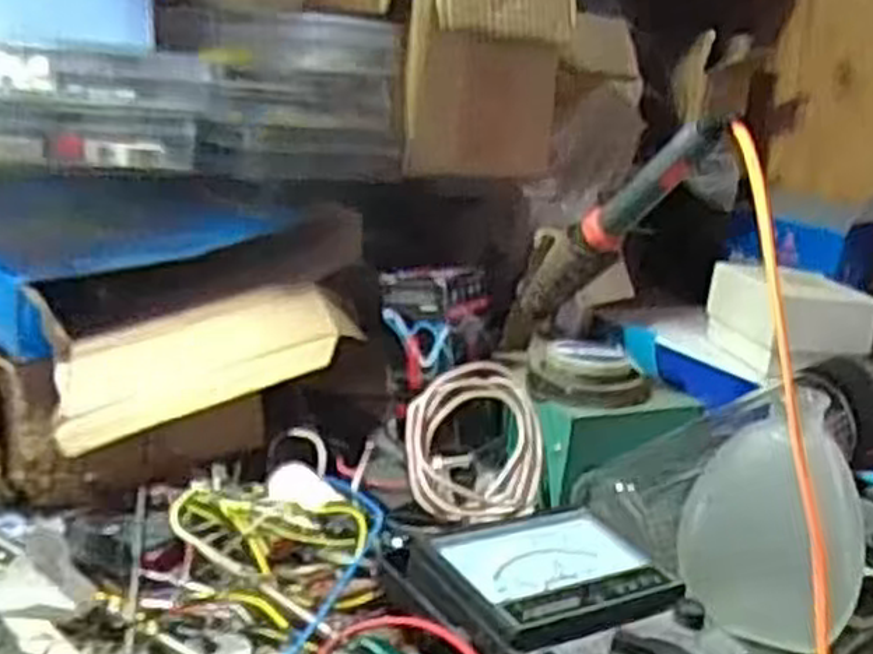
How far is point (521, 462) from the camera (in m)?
0.625
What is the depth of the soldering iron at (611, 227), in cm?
62.7
